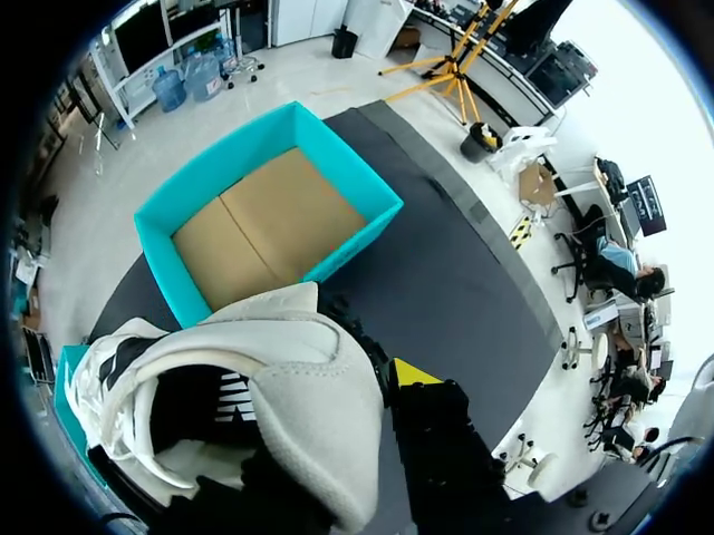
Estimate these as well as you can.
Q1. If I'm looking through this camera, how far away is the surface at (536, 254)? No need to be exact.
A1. ~1.7 m

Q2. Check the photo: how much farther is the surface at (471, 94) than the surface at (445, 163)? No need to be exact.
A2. ~1.4 m

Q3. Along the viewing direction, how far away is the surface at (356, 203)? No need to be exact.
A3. ~0.5 m

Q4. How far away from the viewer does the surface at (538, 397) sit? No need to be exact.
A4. ~1.4 m

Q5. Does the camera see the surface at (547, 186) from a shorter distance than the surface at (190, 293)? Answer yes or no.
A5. No

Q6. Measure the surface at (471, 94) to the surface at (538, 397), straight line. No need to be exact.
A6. ~3.2 m

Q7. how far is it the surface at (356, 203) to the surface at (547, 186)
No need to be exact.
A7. ~2.1 m

